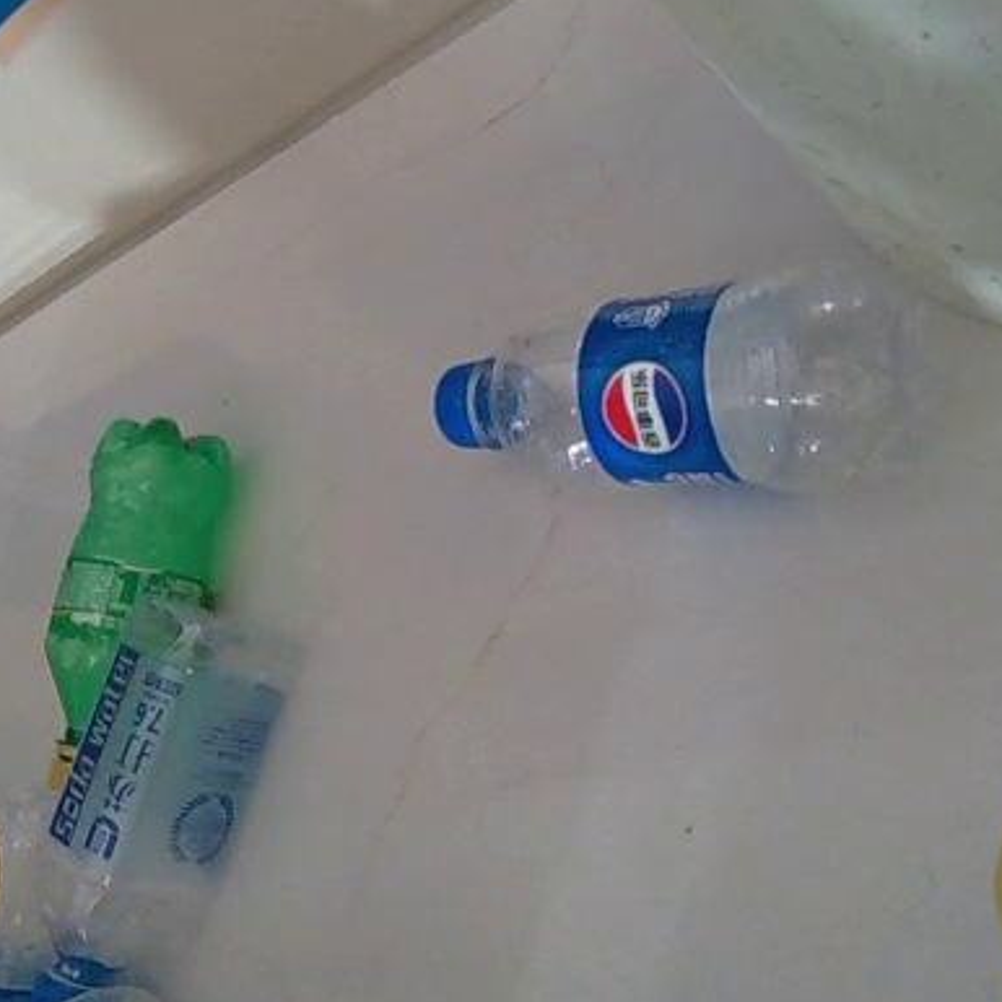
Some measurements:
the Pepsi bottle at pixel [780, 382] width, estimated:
5.3 centimeters
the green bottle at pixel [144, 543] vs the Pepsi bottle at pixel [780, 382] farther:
The green bottle
